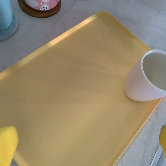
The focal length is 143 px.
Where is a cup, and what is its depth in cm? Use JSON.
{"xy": [158, 77], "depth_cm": 28.3}
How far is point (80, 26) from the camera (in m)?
0.36
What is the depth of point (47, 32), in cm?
34.5
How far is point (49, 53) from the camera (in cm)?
32.0
